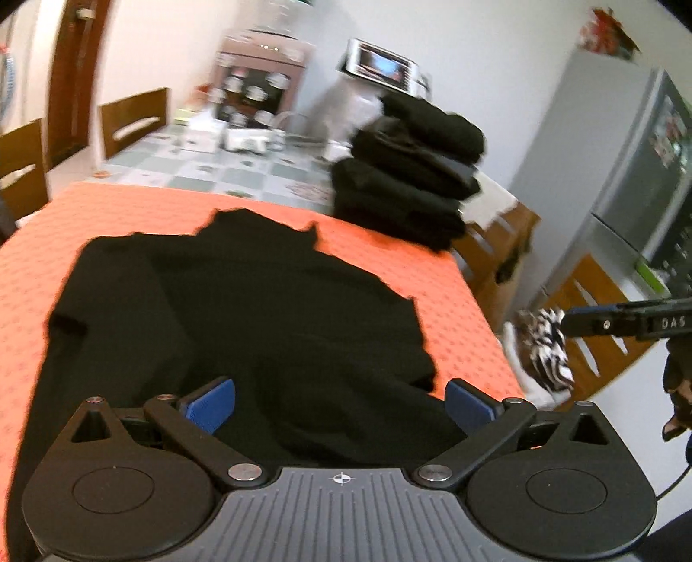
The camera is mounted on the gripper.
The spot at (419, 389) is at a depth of 314 millimeters.
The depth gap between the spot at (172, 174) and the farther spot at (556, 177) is 503 millimeters.
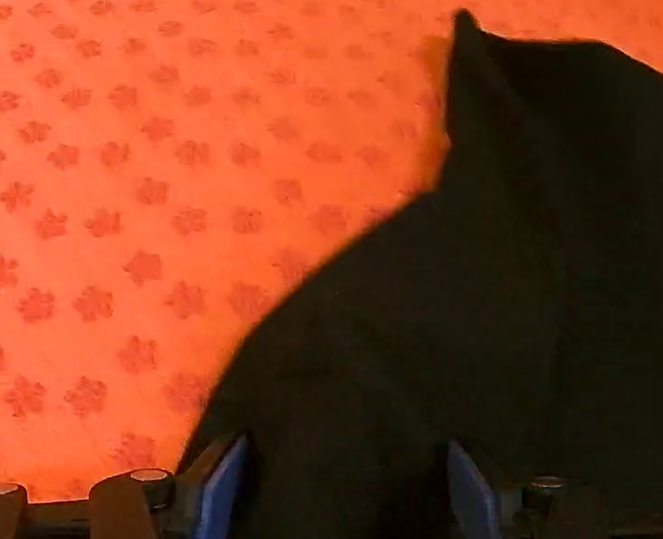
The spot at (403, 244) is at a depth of 202 millimeters.
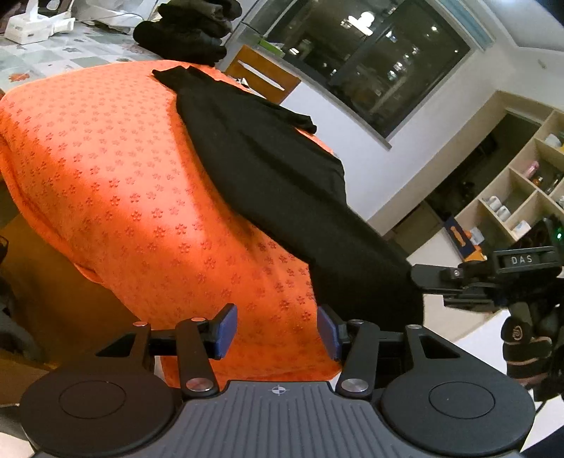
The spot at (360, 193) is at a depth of 2392 millimeters.
